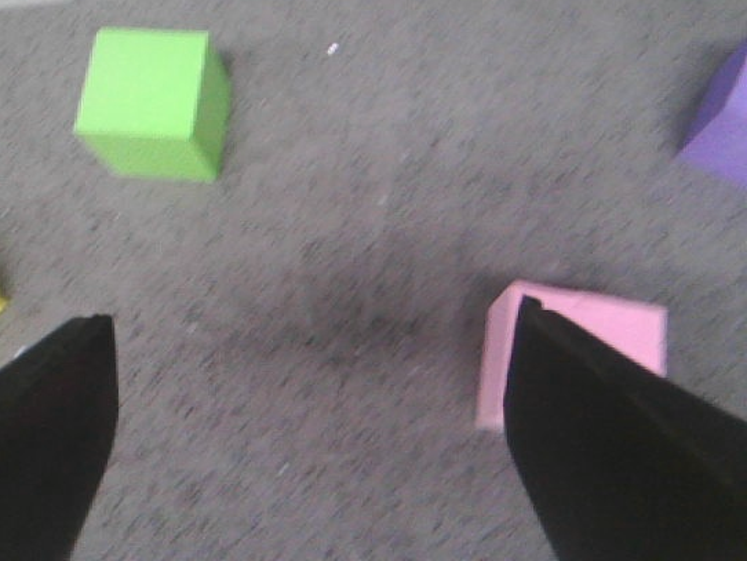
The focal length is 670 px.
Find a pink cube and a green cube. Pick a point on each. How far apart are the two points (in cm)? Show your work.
Pink cube: pixel (620, 330), depth ≈ 28.5 cm
Green cube: pixel (152, 102), depth ≈ 34.2 cm
Difference in the image plane ≈ 23.4 cm
Depth difference = 34.2 - 28.5 = 5.7 cm
Straight-line distance = sqrt(difference in the image plane^2 + depth difference^2) = sqrt(23.4^2 + 5.7^2) = 24.1 cm
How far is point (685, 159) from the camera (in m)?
0.363
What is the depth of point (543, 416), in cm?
9.7
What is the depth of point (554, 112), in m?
0.387
